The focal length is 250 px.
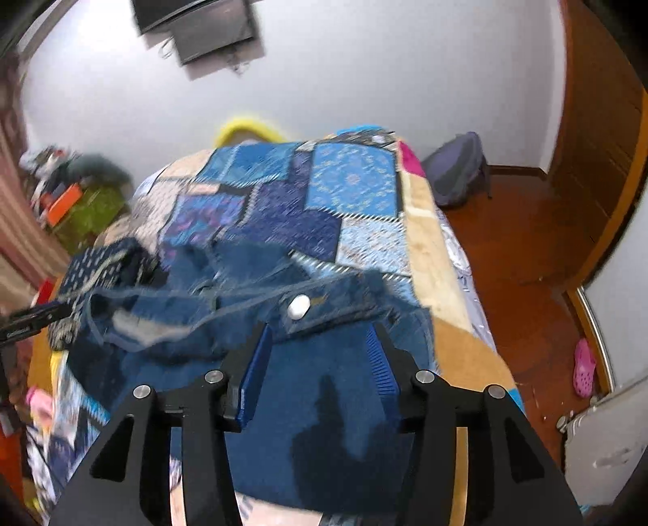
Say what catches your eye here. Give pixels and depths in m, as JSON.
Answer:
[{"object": "bed", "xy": [425, 227], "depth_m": 0.481}]

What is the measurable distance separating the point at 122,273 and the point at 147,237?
0.141 meters

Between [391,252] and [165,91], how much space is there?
1.389 meters

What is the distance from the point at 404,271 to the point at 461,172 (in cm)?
98.9

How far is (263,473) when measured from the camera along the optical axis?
0.159 m

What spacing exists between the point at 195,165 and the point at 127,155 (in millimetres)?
1108

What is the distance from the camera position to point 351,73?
0.937 meters

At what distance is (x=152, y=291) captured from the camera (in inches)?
12.19

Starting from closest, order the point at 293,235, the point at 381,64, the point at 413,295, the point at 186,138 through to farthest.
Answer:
the point at 413,295 → the point at 293,235 → the point at 381,64 → the point at 186,138

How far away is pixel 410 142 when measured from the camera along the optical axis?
1.227 metres

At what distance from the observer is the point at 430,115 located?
108.8cm

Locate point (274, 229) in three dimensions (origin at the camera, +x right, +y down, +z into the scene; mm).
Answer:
(-76, -72, 453)

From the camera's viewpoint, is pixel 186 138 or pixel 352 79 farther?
pixel 186 138

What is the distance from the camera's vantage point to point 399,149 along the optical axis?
55.8cm

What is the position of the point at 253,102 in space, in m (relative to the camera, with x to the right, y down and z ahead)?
(-0.315, -0.841, 1.038)

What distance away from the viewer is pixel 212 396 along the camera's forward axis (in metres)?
0.064

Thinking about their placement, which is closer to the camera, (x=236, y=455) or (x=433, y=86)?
(x=236, y=455)

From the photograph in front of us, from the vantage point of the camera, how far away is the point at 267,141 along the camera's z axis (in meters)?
1.197
